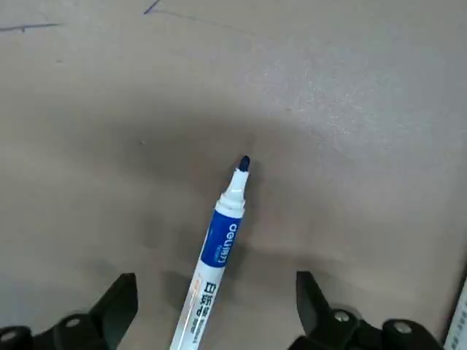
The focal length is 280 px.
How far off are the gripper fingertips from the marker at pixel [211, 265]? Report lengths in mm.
14
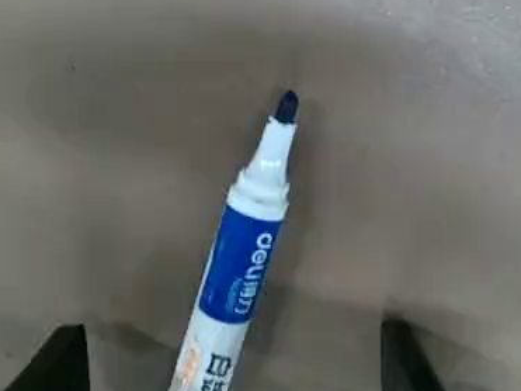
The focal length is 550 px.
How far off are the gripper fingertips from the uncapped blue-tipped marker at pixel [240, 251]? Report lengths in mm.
36
